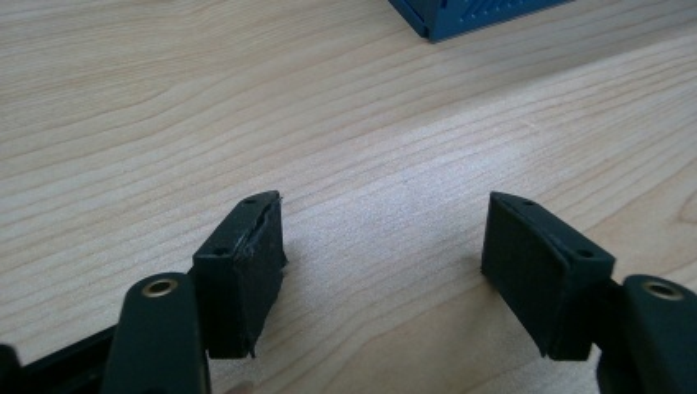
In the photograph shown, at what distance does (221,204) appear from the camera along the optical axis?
0.118 meters

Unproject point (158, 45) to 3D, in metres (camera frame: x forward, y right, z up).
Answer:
(0.159, -0.085, 0.068)

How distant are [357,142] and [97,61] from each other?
0.121 metres

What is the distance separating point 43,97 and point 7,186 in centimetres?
4.3

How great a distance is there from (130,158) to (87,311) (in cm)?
5.4

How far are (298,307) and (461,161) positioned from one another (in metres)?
0.074

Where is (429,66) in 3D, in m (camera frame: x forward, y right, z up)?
(0.150, 0.034, 0.055)

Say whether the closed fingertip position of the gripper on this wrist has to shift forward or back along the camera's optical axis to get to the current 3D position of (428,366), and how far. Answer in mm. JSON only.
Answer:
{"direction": "back", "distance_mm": 21}

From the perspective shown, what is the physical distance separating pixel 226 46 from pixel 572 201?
0.151 metres

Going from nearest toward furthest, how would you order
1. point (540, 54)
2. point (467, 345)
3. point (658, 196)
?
point (467, 345) < point (658, 196) < point (540, 54)

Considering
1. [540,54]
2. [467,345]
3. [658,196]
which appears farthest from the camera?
[540,54]

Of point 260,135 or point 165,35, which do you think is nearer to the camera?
point 260,135

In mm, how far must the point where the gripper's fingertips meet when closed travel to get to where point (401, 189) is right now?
15

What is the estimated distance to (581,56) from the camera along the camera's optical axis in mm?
153

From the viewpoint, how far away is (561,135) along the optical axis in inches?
5.17

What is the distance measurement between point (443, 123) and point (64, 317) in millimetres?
135

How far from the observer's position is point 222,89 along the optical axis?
0.144 metres

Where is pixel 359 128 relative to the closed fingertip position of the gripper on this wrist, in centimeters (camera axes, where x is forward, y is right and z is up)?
(2.0, -0.6, 3.3)

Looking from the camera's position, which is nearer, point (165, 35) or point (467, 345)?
point (467, 345)

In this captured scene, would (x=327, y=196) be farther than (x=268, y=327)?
Yes

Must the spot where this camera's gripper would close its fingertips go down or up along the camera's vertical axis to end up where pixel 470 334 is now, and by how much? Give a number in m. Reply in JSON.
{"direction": "down", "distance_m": 0.030}

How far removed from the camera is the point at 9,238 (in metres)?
0.112

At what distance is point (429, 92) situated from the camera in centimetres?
14.2

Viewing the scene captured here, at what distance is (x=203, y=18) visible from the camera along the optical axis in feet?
0.552

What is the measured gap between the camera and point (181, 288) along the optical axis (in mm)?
61

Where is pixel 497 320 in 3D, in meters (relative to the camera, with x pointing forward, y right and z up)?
(0.099, 0.041, -0.034)

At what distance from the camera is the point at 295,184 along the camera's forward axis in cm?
12.1
